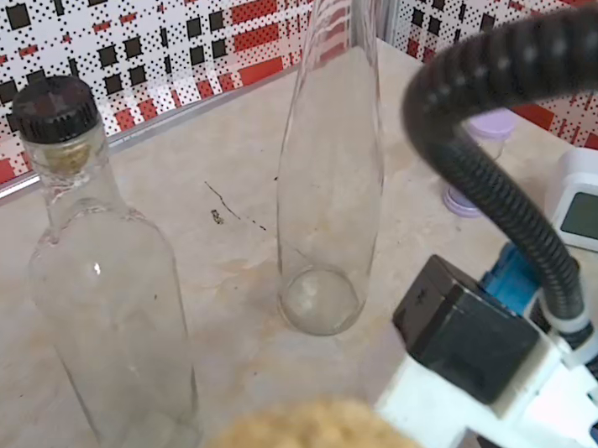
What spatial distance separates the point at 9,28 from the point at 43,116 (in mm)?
403

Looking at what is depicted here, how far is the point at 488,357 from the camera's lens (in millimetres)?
157

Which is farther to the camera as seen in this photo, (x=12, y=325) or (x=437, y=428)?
(x=12, y=325)

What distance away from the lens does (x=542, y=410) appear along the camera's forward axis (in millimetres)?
172

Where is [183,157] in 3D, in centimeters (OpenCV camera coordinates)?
(-12.4, -6.8, 60.9)

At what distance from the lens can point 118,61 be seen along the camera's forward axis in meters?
0.634

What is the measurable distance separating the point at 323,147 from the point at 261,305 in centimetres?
17.6

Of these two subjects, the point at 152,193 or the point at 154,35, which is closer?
the point at 152,193

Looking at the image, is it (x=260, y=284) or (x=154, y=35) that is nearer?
(x=260, y=284)

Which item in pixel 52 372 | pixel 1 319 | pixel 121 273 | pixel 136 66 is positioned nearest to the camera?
pixel 121 273

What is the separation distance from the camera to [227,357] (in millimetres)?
446

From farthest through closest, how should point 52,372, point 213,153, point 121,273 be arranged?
point 213,153
point 52,372
point 121,273

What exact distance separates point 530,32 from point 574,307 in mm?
120

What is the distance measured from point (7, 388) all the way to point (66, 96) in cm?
29.5

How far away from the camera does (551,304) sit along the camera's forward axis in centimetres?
16.4

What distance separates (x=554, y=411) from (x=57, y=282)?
20.1 cm

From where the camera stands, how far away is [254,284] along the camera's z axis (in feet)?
1.630

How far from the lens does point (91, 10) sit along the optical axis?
1.902 ft

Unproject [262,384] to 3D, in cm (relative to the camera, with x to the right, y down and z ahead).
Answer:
(-2.8, 11.3, 43.2)

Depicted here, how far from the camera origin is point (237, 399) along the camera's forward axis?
42.2 cm

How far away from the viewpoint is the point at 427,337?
15.5 cm

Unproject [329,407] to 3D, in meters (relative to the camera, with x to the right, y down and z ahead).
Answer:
(0.004, 0.022, 0.074)

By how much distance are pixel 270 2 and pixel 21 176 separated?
36.0 centimetres
